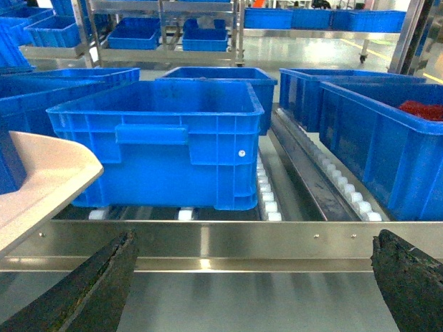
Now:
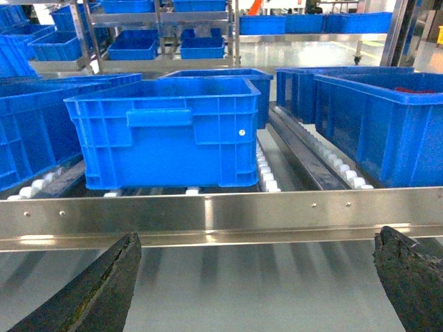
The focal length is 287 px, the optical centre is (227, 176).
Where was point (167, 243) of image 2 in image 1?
[157, 268]
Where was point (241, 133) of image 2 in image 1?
[241, 153]
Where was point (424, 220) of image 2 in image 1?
[433, 255]
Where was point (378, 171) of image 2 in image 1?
[386, 195]
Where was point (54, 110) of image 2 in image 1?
[41, 112]
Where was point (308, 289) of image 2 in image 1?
[304, 308]
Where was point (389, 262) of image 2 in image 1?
on the gripper
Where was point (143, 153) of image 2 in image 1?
[133, 170]
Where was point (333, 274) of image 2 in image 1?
[331, 292]
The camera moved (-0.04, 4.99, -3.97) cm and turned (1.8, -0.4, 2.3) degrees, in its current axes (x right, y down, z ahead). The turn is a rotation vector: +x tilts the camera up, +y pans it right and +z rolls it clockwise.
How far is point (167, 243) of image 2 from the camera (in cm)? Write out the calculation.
Match in image 1: (157, 268)
Lens distortion: small
With the camera's turn undone = (157, 268) rotated by (-1.8, 0.4, -2.3) degrees = (162, 281)
Disparity in y = 281 - 243 = 38 px
Pixels from centre = 281 - 176 = 105 px
Depth = (focal length × move down - pixels from centre × move ahead) / disparity = (287 × 4.99 - 105 × (-3.97)) / 38 = (1432.13 - (-416.85)) / 38 = 1848.98 / 38 = 48.7 cm
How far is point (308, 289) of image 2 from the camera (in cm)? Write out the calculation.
Match in image 1: (304, 308)
Lens distortion: small
With the camera's turn undone = (304, 308) rotated by (-1.8, 0.4, -2.3) degrees = (313, 316)
Disparity in y = 316 - 289 = 27 px
Pixels from centre = 316 - 176 = 140 px
Depth = (focal length × move down - pixels from centre × move ahead) / disparity = (287 × 4.99 - 140 × (-3.97)) / 27 = (1432.13 - (-555.8)) / 27 = 1987.93 / 27 = 73.6 cm
